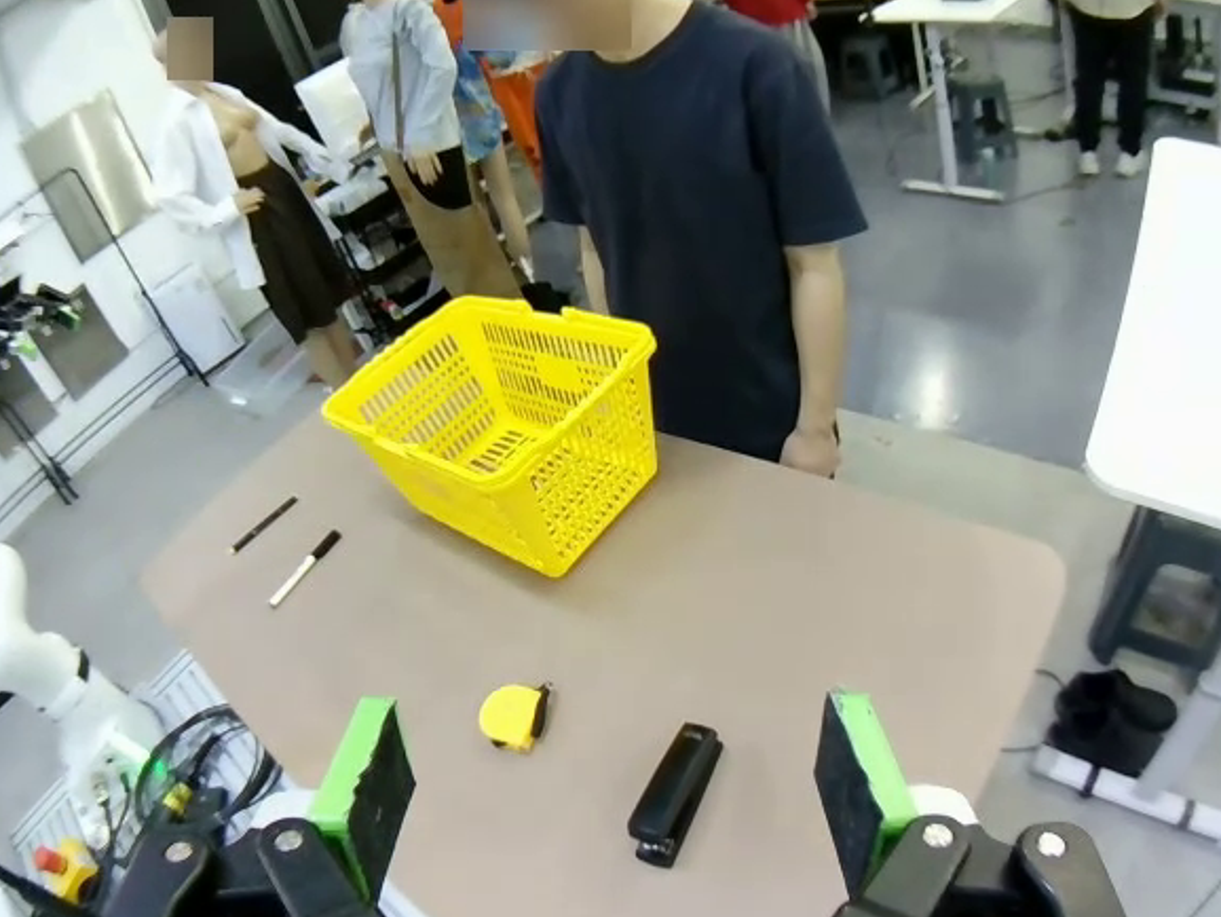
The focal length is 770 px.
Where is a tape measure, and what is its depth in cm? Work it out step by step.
Pixel: (514, 713)
Endpoints: (514, 685), (514, 751)
Size in pixels = 751 - 685 = 66 px
Real size: about 6.4 cm
Distance from the camera = focal length * real size / size in pixels = 770 * 6.4 / 66 = 74.7 cm
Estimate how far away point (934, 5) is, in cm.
229.9
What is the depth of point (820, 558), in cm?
74.5
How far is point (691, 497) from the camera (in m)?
0.887
